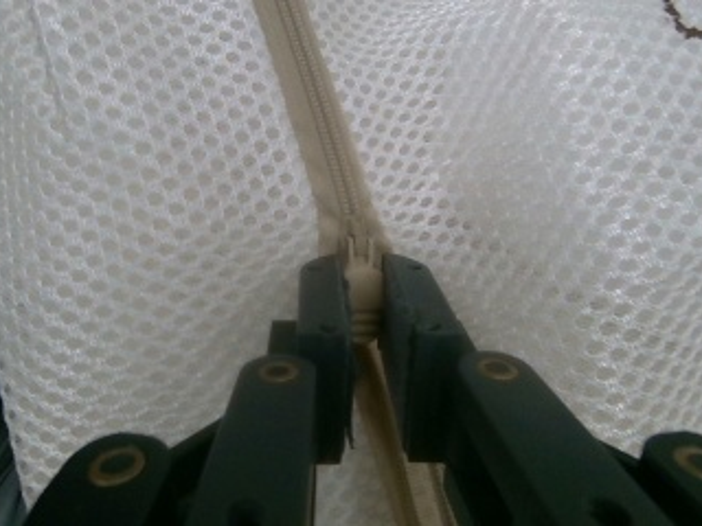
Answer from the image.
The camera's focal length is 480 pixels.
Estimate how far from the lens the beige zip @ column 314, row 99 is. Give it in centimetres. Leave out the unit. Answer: 10.7
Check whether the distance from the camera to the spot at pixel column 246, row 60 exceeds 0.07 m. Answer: yep
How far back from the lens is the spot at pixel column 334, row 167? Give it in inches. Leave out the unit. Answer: 4.2
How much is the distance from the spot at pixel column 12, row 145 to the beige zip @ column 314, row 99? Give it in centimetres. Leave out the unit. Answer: 6.4
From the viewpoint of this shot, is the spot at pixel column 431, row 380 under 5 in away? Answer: yep
